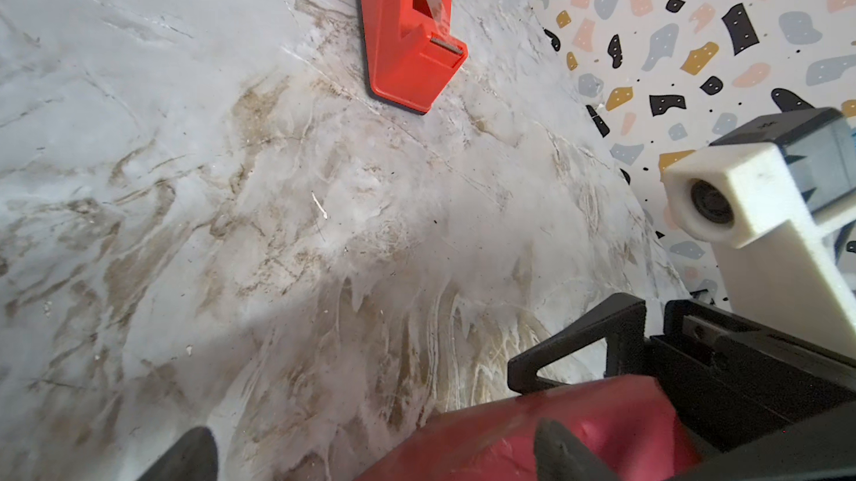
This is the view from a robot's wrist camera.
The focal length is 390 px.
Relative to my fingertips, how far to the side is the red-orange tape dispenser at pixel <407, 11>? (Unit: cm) 2.7cm right.
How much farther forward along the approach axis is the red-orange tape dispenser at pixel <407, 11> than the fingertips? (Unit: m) 0.272m ahead.
